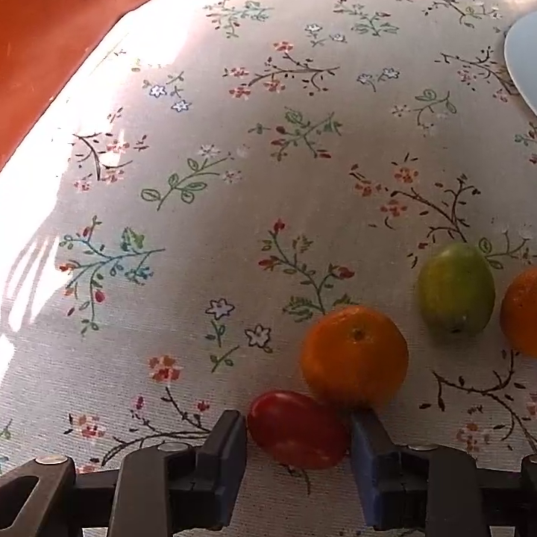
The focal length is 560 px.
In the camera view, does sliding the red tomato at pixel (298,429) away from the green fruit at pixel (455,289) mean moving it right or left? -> left
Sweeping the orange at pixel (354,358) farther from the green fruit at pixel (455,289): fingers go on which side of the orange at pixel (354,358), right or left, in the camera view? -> right
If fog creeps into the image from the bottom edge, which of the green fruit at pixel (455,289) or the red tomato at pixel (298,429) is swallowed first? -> the red tomato
